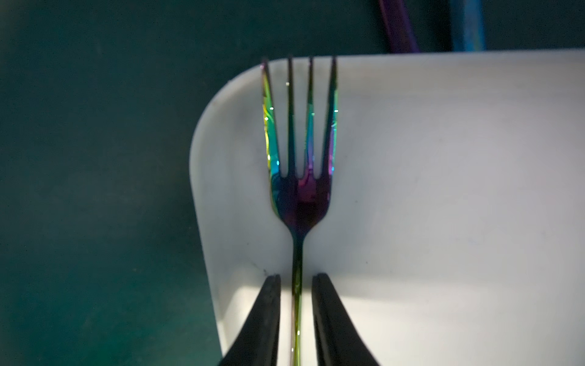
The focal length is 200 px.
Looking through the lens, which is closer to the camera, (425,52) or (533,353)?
(425,52)

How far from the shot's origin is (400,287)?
0.10 metres

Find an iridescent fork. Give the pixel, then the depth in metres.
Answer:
(300, 189), 0.082 metres

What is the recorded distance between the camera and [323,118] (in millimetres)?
75

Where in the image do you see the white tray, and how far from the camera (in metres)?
[444,189], 0.080 metres

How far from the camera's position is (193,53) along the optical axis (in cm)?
7.5

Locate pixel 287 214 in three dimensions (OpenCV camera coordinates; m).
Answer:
(-0.001, 0.014, 0.085)

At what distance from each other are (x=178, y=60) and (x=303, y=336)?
0.433 feet

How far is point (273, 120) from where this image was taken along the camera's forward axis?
7.6 cm

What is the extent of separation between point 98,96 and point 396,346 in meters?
0.18

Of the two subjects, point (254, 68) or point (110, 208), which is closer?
point (254, 68)

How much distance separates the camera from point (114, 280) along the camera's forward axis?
0.356 feet

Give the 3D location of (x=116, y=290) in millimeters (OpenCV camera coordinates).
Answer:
(-94, 56, 110)

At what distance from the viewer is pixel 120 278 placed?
108 mm

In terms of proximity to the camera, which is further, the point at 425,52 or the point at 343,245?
the point at 343,245

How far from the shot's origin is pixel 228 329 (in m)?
0.10

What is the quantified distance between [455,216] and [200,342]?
0.475ft

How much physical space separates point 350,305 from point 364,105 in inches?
3.38

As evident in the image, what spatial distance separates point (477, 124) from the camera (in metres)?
0.07
